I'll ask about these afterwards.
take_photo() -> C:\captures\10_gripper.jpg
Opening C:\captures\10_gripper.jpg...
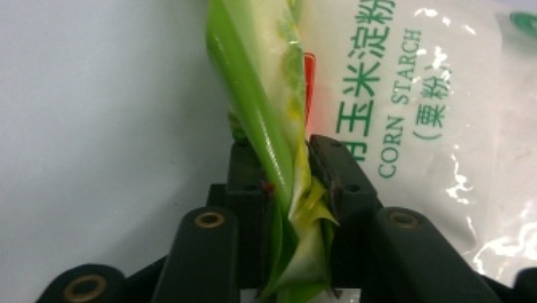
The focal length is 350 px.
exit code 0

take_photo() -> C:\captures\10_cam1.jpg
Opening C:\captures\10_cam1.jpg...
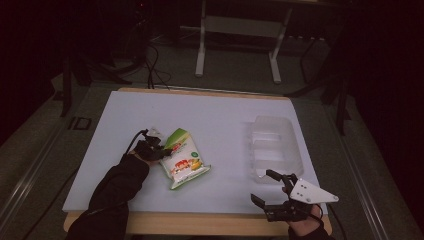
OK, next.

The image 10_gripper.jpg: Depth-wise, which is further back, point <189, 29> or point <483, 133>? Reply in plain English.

The more distant is point <189, 29>.

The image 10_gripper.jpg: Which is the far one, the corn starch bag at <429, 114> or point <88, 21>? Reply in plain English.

I think point <88, 21>.

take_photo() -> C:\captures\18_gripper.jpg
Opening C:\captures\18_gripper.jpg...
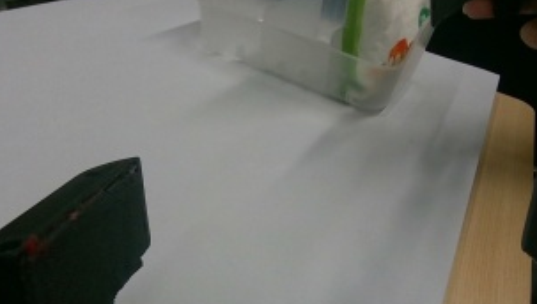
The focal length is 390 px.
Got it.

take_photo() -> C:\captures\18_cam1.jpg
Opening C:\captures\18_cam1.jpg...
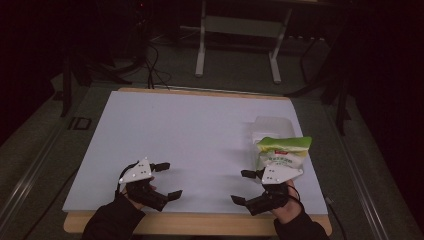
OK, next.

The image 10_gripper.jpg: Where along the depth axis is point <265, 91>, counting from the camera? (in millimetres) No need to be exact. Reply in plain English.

Roughly 81 mm from the viewpoint.

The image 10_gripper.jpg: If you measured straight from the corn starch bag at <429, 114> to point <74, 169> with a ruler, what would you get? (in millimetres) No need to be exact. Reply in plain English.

Somewhere around 111 mm.

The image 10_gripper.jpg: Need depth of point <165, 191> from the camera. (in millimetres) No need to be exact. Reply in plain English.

I'd say 112 mm.

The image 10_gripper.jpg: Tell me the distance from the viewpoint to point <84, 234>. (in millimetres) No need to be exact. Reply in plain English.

About 103 mm from the camera.

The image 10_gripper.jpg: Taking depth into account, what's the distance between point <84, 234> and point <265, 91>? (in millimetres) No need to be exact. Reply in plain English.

I'd say 71 mm.

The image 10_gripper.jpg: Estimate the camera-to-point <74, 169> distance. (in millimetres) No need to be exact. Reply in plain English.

Depth: 110 mm.

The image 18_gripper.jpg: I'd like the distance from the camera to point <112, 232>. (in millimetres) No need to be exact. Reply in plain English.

Estimated at 76 mm.

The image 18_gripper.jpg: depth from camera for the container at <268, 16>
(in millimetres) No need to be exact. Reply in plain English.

Somewhere near 379 mm.

